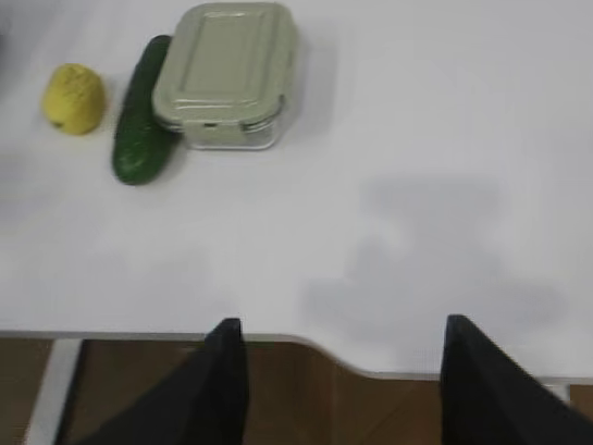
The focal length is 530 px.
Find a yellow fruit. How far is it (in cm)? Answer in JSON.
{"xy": [74, 95], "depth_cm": 45.6}
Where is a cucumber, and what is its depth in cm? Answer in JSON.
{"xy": [144, 146], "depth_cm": 43.0}
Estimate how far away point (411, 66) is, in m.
0.485
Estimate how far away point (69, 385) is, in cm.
113.3
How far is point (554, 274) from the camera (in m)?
0.369
